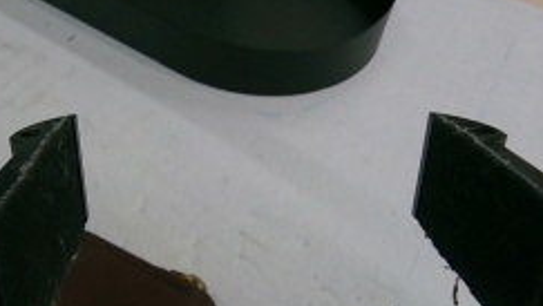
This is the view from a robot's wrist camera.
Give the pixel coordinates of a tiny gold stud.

<195, 282>

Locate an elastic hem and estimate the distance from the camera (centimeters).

There isn't an elastic hem in this view.

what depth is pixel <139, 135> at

22.6 cm

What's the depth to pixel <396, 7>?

32.8 cm

